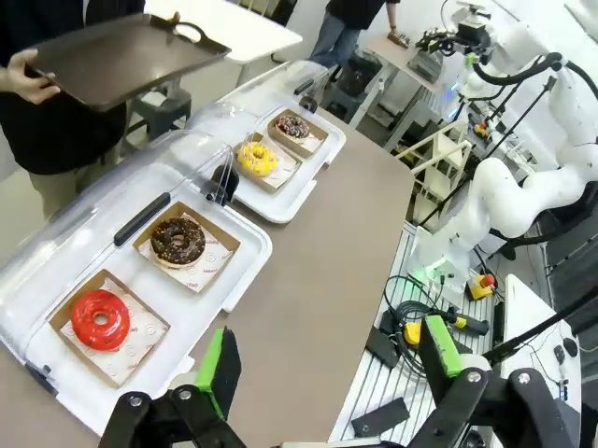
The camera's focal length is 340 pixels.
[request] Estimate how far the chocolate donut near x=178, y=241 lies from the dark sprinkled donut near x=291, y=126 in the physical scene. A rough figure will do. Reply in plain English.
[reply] I get 0.46m.
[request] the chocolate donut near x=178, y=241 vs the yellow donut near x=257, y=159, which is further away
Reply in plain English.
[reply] I'd go with the yellow donut.
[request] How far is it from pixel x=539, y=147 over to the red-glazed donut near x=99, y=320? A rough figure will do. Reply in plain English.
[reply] Best guess: 2.42m.
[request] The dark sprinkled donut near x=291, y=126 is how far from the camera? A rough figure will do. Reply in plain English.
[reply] Looks like 0.86m.
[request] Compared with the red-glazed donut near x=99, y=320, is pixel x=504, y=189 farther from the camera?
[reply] Yes
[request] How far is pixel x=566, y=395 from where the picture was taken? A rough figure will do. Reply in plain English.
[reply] 0.80m or so.
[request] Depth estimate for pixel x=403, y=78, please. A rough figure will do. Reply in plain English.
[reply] 2.86m.
